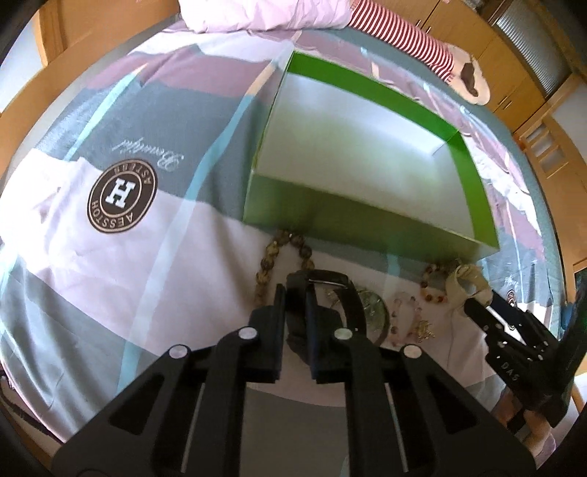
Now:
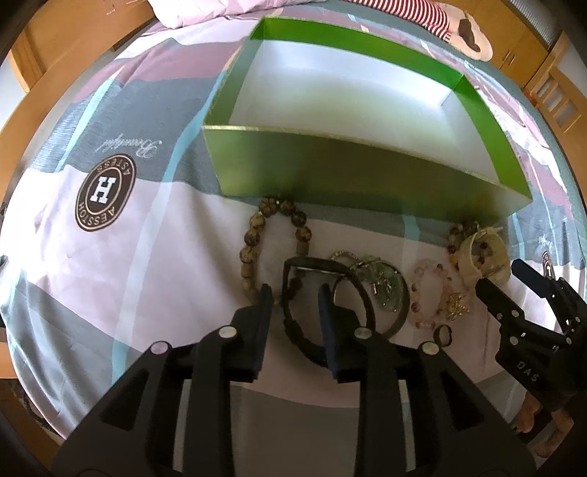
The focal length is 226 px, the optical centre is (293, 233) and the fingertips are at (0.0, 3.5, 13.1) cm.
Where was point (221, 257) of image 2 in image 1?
[238, 276]
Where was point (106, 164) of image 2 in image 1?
[124, 167]
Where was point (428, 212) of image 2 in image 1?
[409, 254]
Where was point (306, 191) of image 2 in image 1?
[313, 228]
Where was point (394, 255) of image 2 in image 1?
[378, 287]
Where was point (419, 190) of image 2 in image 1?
[404, 238]
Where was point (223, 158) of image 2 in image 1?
[252, 195]
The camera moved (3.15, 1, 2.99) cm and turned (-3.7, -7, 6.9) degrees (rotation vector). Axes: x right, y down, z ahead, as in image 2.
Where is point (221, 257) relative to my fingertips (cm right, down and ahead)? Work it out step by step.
In image 1: (238, 276)
Lens distortion: small
Corrected for the turn = (238, 276) rotated by (3.7, 7, -6.9) degrees = (271, 265)
Shift in x = 271 - 221 = 50 px
Pixels from centre = 271 - 293 = -22 px
Depth = (focal length * move right - pixels from centre * move ahead) / shift = (226 * 3.15 - (-22) * 2.99) / 50 = (711.9 - (-65.78)) / 50 = 777.68 / 50 = 15.6 cm
Right of the camera ~ -5.2 cm
Down from the camera ~ 1.7 cm
From the fingertips = (right, down, depth) - fingertips = (-5.2, 1.7, 15.6) - (0.0, 3.5, 13.1) = (-5.2, -1.8, 2.5) cm
If I closed now, would that point be between the fingertips? no
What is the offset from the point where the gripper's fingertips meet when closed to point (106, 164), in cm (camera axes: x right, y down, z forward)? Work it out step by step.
In image 1: (124, 167)
Lens distortion: too large to triangulate
Depth ~ 16.4 cm
Right of the camera ~ -19.2 cm
Down from the camera ~ -7.1 cm
From the fingertips = (right, down, depth) - fingertips = (-19.2, -7.1, 16.4) - (0.0, 3.5, 13.1) = (-19.2, -10.6, 3.3) cm
If I closed now, would that point be between the fingertips? no
